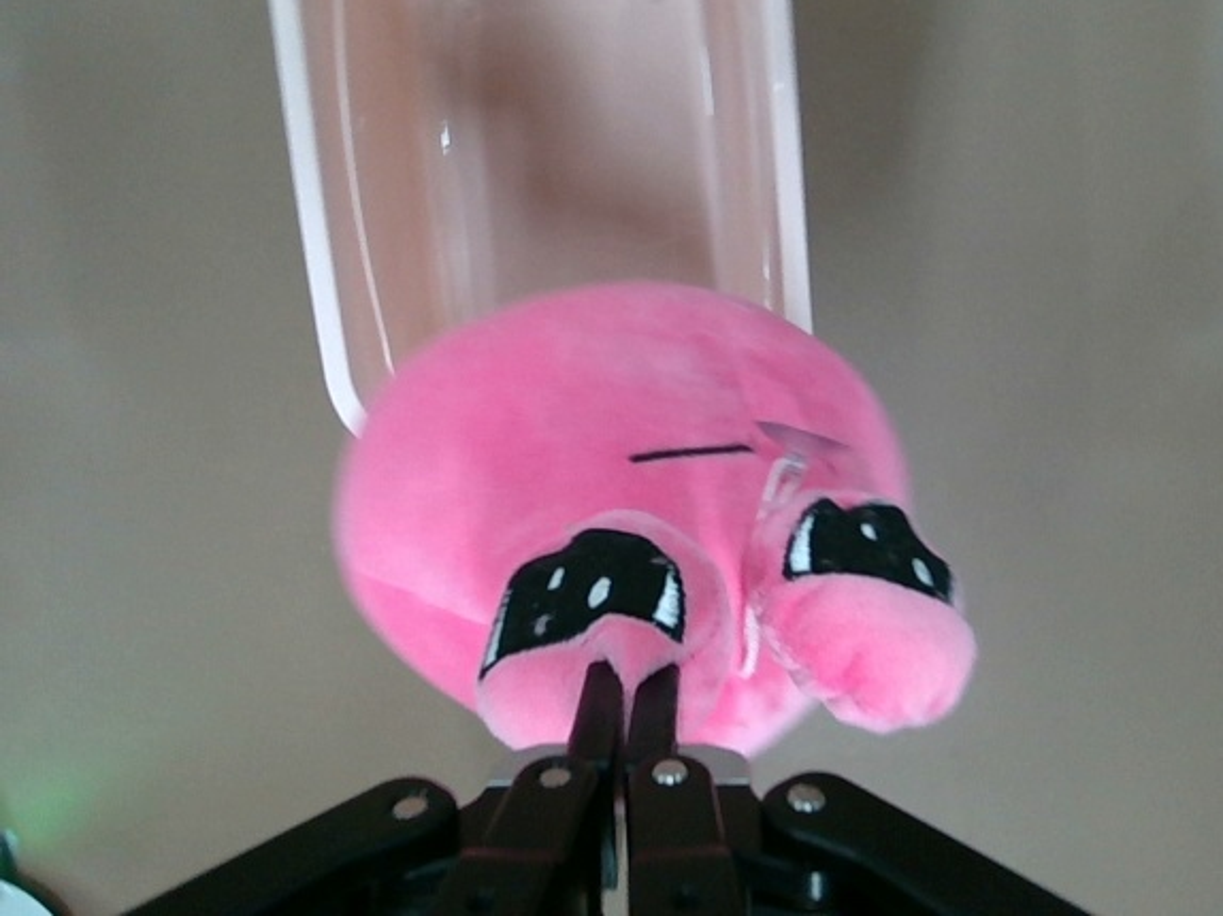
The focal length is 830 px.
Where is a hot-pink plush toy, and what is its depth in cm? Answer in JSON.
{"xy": [636, 478], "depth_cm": 19.6}
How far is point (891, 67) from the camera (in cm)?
51.7
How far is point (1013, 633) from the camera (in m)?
0.570
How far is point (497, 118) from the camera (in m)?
0.513
